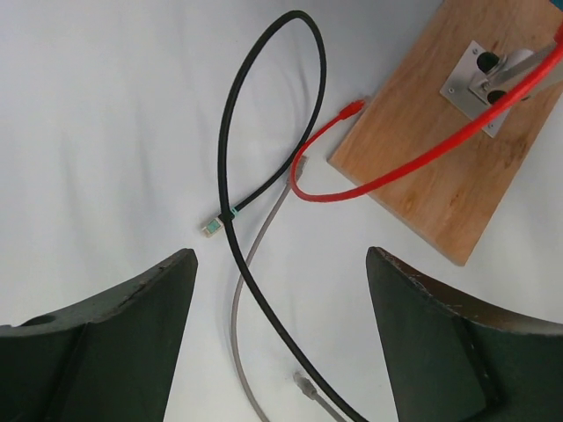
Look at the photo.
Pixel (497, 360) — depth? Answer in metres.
0.059
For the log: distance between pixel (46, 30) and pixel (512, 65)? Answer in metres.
0.517
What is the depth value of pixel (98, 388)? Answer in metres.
0.073
